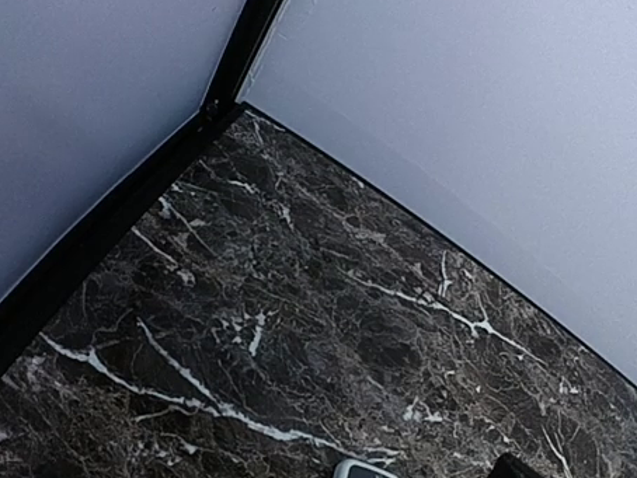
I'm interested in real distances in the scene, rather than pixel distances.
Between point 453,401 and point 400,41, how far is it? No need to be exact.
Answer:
roughly 36 cm
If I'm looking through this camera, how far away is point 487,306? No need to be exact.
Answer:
roughly 53 cm
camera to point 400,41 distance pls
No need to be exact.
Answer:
roughly 47 cm
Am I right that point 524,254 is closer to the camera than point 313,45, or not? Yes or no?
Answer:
no
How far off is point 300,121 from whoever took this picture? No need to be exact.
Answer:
roughly 56 cm
